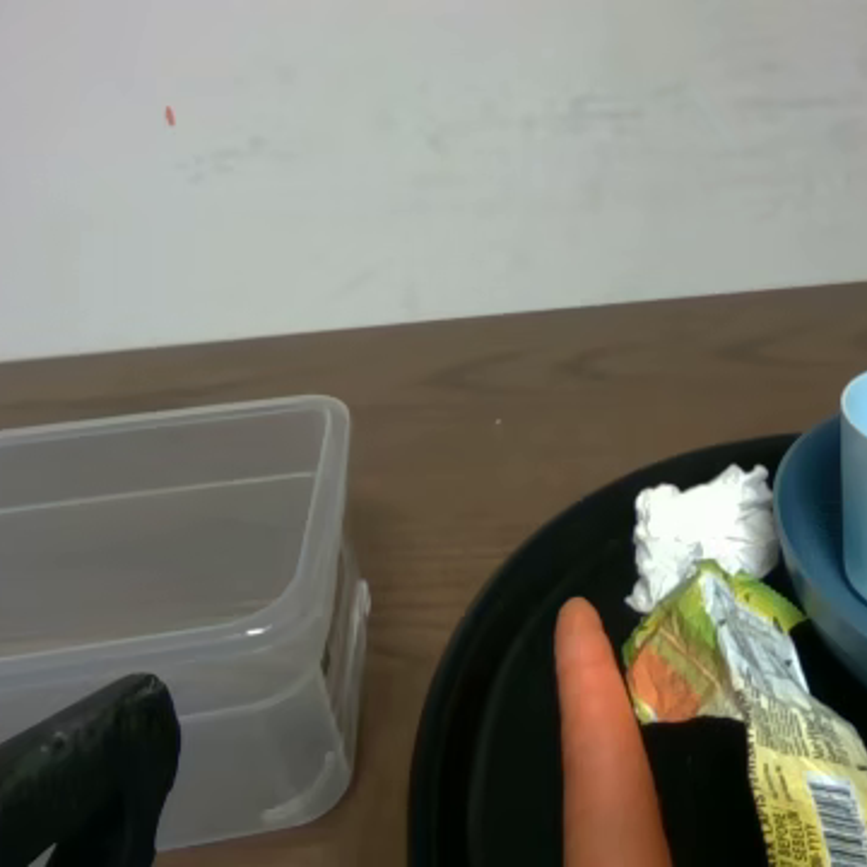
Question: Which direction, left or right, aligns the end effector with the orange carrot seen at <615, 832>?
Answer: Confirmed: right.

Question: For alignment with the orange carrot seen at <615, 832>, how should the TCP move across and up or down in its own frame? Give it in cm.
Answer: The gripper should go 2.0 cm right and 12.6 cm down.

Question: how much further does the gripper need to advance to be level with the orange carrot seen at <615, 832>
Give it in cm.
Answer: 7.8 cm more.

